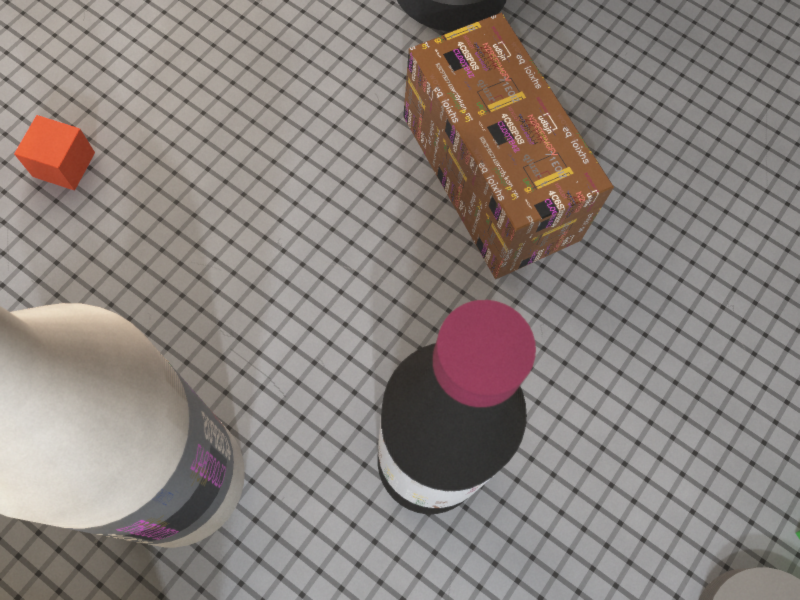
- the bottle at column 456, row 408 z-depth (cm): 26.0
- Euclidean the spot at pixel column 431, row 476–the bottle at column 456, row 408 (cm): 6.4
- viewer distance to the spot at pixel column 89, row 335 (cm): 25.2
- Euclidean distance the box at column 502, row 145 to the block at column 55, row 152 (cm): 27.0
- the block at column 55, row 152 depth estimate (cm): 48.1
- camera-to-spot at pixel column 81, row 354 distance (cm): 24.1
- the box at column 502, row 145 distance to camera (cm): 44.4
